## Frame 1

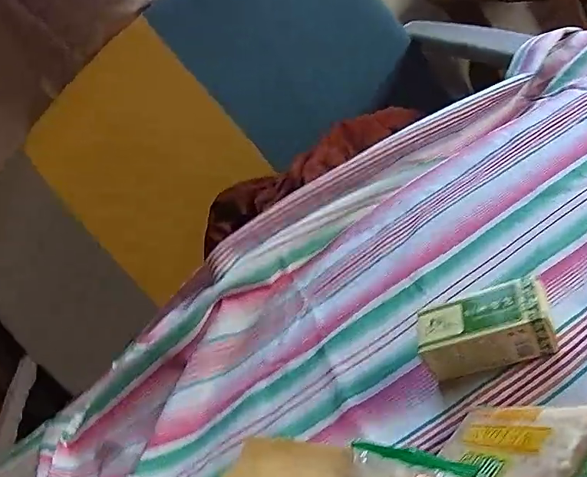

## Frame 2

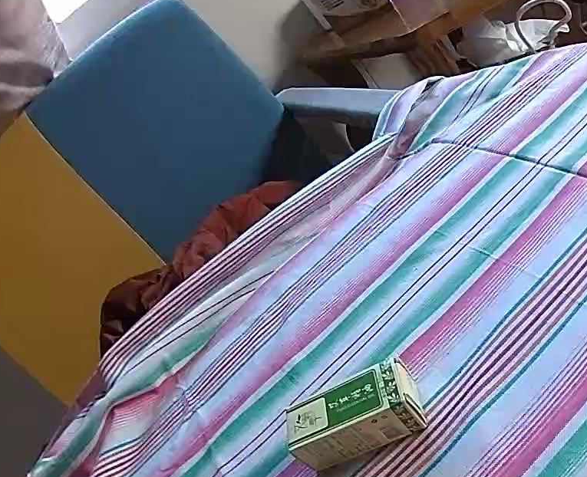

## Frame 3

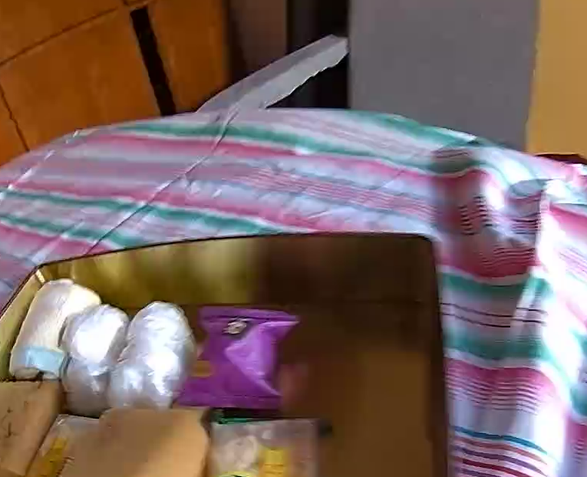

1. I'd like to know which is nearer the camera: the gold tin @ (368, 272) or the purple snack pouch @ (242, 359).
purple snack pouch
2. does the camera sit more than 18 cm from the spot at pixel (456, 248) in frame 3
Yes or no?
Yes
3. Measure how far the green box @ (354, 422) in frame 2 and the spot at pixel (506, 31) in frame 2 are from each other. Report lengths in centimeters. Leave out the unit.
87.6
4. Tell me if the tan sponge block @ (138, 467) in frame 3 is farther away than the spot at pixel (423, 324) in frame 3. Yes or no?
No
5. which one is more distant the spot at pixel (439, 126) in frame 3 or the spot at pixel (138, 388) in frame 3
spot at pixel (439, 126) in frame 3
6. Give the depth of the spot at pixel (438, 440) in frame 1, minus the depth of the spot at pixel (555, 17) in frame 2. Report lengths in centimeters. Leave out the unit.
-55.1
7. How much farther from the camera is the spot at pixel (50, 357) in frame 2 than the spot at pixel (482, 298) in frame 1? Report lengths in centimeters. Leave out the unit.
63.2
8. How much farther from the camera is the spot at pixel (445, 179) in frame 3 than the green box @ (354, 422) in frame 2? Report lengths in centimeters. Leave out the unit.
16.5
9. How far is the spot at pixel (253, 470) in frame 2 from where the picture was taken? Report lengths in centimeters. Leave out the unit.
26.9
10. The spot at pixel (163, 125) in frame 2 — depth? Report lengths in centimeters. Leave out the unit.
86.3
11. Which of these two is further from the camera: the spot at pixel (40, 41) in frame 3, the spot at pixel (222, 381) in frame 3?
spot at pixel (40, 41) in frame 3
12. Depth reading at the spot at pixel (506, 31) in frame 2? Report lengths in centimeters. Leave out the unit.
81.0
